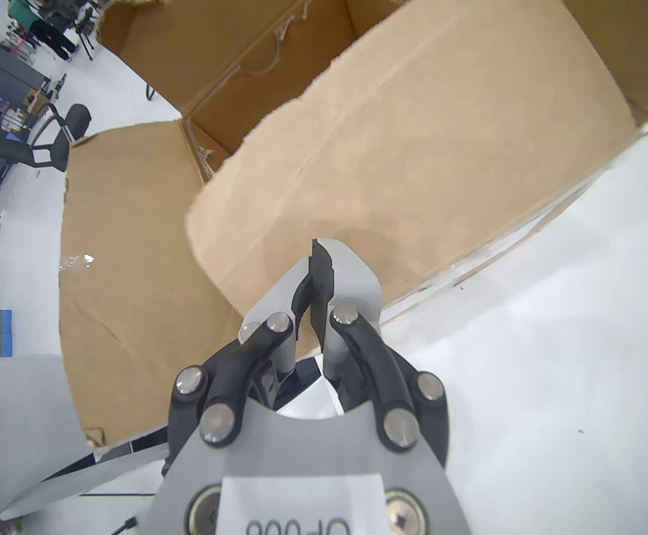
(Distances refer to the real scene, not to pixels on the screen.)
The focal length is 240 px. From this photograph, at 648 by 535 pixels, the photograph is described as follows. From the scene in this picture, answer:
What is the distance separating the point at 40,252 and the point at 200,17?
3131 millimetres

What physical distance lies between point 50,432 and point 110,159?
0.394 metres

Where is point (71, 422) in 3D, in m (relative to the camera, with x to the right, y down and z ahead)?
(-0.369, 0.248, 0.348)

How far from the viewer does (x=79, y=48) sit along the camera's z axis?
319.3 cm

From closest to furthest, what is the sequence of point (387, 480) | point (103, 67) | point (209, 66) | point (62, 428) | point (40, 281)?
point (387, 480)
point (209, 66)
point (62, 428)
point (40, 281)
point (103, 67)

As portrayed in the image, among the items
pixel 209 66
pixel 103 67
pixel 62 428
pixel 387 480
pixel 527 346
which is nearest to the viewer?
pixel 387 480

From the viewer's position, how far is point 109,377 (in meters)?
0.143

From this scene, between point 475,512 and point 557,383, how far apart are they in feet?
0.476

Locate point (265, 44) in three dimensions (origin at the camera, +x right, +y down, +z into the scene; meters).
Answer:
(-0.052, -0.240, 0.256)

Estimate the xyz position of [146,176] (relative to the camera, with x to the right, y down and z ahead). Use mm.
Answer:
(-158, -81, 228)

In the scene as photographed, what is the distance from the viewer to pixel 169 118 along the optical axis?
1.766 meters

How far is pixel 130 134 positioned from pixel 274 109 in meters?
0.170

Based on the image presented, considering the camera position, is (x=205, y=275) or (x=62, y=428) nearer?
(x=205, y=275)

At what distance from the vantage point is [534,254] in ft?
0.774

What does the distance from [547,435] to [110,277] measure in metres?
0.393

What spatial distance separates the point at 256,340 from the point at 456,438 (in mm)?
269

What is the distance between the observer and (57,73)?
126.71 inches

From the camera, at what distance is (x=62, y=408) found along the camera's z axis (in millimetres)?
342

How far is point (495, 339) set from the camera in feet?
0.774

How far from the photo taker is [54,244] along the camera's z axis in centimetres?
207.1

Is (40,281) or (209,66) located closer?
(209,66)

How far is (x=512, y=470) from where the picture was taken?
0.205m

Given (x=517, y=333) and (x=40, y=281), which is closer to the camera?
(x=517, y=333)
